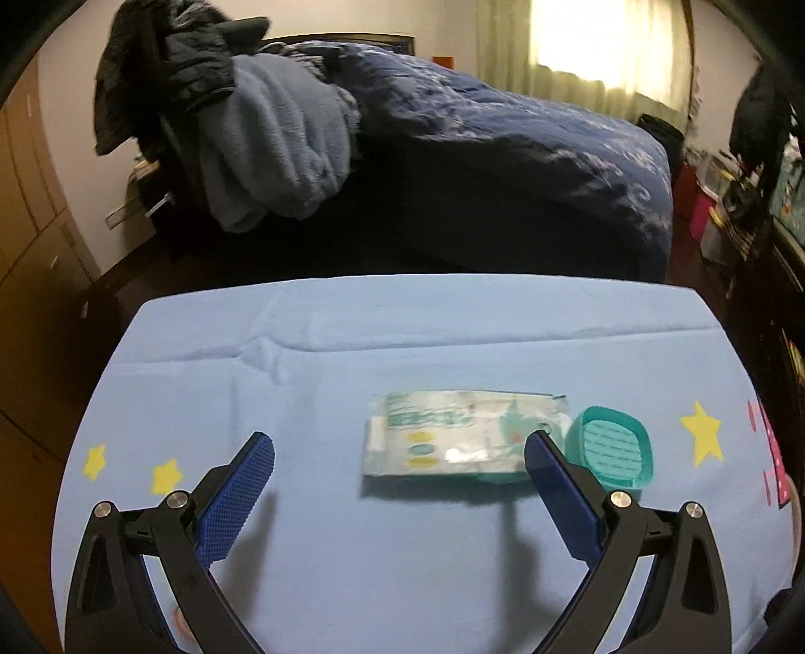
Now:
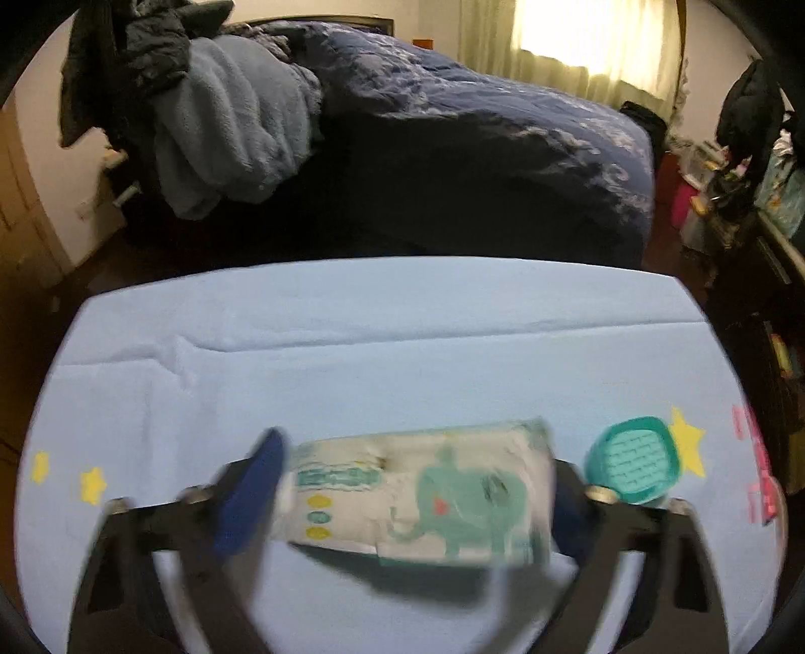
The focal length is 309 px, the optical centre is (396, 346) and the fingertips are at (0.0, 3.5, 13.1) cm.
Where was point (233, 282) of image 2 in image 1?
[316, 290]
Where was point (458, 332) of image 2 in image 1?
[521, 339]
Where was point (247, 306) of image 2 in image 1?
[334, 313]
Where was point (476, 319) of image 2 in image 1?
[534, 328]
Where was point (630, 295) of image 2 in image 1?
[658, 308]
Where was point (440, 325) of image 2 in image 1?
[506, 333]
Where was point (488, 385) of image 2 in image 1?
[549, 382]
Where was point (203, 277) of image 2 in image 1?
[282, 285]
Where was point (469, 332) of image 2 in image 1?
[529, 339]
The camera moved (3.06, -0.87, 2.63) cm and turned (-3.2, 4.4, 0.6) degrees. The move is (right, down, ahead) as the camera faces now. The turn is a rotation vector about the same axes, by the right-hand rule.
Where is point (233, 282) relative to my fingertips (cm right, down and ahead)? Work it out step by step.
Same point in image 1: (316, 290)
Lens distortion: too large to triangulate
Depth by eye ≈ 17.6 cm
Right of the camera ≈ -10.5 cm
Down from the camera ≈ -4.1 cm
Offset = (right, down, depth) - fingertips = (-10.5, -4.1, 17.6) - (0.0, 3.5, 13.1) = (-10.5, -7.6, 4.5) cm
Would the fingertips close on that exact spot? no
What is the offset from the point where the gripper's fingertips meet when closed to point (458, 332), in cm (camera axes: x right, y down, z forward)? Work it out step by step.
Same point in image 1: (521, 339)
Lens distortion: too large to triangulate
Depth by eye ≈ 15.5 cm
Right of the camera = (x - centre x) * depth / focal length = (458 - 396) * 15.5 / 309 = 3.1 cm
Down from the camera = (y - centre y) * depth / focal length = (332 - 346) * 15.5 / 309 = -0.7 cm
Offset = (right, down, depth) - fingertips = (3.1, -0.7, 15.5) - (0.0, 3.5, 13.1) = (3.1, -4.2, 2.4) cm
Would the fingertips close on that exact spot? no
